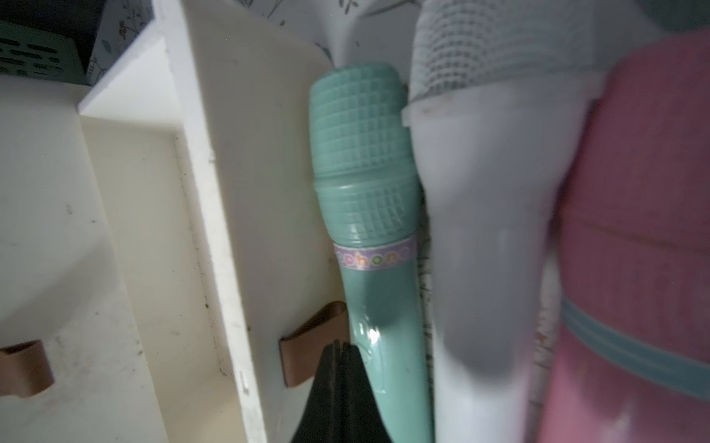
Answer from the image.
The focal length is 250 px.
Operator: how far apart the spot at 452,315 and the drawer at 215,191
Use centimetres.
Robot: 8.8cm
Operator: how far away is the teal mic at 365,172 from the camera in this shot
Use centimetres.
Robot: 9.1cm
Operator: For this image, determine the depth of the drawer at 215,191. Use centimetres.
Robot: 8.1cm
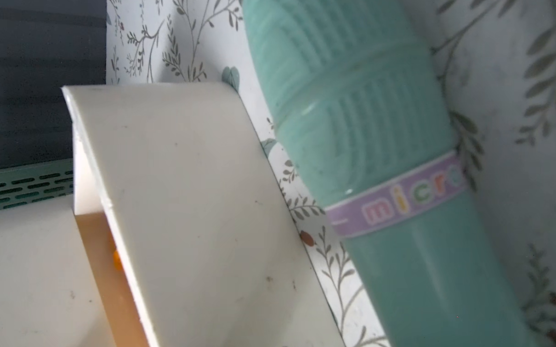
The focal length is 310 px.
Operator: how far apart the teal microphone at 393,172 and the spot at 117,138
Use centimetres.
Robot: 10.5cm
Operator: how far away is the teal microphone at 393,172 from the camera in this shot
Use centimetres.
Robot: 7.1cm
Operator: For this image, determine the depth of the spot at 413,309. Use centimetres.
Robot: 7.2cm
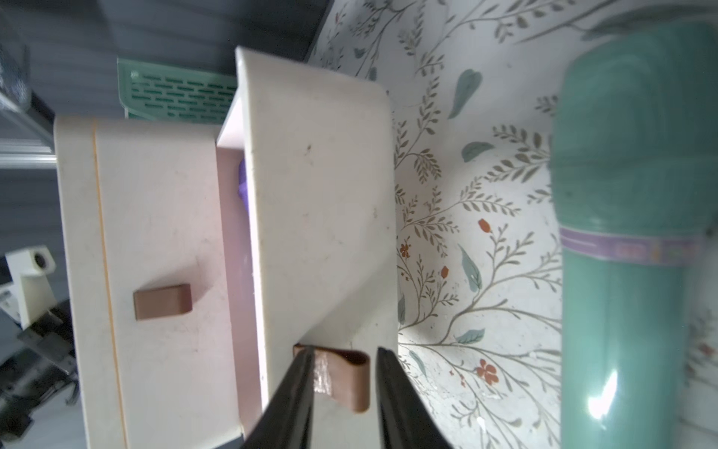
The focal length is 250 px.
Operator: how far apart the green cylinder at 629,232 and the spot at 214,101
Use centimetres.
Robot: 56.8cm
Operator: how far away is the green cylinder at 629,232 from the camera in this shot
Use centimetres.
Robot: 8.6cm
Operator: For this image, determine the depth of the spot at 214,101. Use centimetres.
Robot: 47.8cm
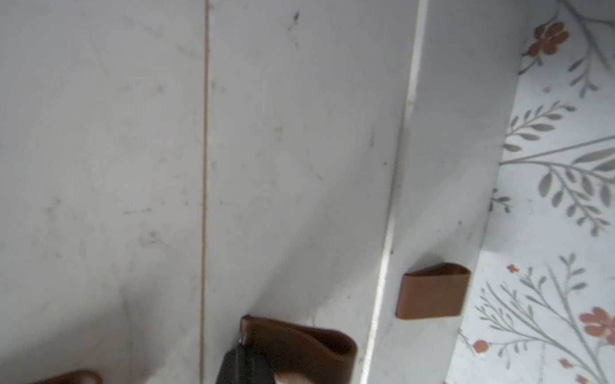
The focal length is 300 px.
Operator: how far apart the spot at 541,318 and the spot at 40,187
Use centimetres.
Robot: 20.0cm
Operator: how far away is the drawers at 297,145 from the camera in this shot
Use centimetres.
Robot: 9.1cm
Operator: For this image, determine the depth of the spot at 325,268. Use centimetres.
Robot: 11.0cm
